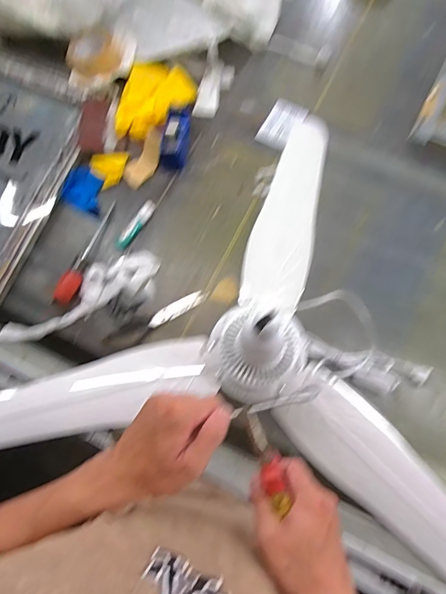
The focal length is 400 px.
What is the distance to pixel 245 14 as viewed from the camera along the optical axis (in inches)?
34.20

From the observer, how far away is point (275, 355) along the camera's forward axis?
1.948ft

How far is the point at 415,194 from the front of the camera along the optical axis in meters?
0.788

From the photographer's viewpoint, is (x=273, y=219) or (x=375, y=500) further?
(x=273, y=219)

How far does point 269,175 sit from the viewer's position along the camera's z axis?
0.815 m

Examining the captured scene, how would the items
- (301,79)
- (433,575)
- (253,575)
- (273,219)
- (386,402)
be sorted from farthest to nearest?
(301,79) > (273,219) > (386,402) > (433,575) > (253,575)

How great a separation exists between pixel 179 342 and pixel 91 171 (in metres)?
0.407

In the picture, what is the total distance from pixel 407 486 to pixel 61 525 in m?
0.489

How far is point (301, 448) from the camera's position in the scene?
0.643 meters

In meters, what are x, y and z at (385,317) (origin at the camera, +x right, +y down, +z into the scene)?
(0.304, 0.038, 0.738)

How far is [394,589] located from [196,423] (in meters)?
0.464

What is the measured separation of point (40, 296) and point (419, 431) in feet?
2.374

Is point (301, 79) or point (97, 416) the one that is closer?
point (97, 416)

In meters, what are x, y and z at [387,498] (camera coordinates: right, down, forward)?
(0.249, 0.304, 0.596)

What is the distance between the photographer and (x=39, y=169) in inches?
31.64

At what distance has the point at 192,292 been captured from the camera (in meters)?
0.747

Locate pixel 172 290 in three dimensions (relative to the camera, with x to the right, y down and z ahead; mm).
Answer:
(-94, -12, 744)

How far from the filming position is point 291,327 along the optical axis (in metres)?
0.658

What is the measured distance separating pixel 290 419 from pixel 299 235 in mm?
344

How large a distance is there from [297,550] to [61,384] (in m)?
0.462

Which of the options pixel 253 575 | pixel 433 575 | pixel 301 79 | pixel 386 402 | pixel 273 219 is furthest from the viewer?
pixel 301 79

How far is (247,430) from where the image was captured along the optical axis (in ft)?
1.255

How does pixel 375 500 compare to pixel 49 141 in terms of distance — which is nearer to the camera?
pixel 375 500
